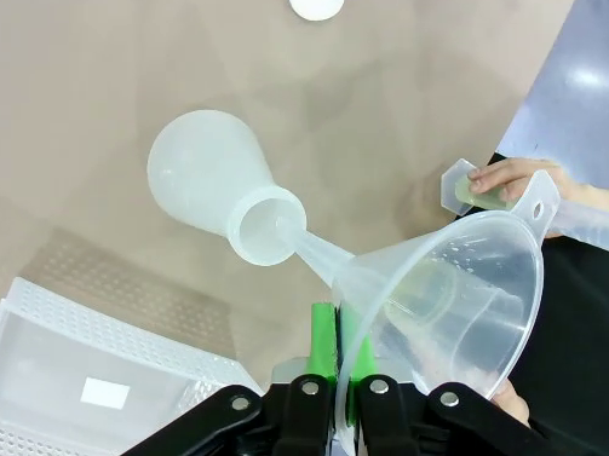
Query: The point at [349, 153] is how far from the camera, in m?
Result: 0.456 meters or so.
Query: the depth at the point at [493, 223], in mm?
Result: Its depth is about 140 millimeters.
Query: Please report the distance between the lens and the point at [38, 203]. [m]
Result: About 0.332 meters from the camera.
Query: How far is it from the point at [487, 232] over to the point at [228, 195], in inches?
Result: Straight line: 6.2 inches.
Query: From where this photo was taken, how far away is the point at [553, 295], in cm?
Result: Somewhere near 44.3 centimeters.
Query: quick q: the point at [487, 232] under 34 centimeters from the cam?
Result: Yep.
